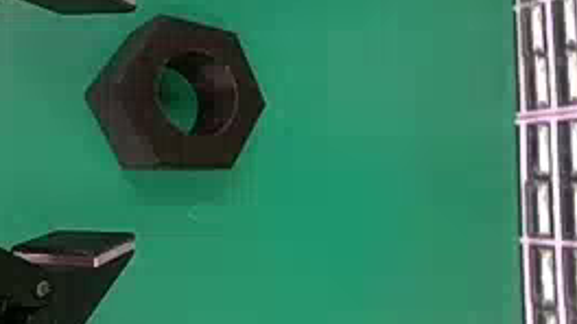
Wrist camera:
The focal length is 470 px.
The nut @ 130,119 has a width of 0.100 metres.
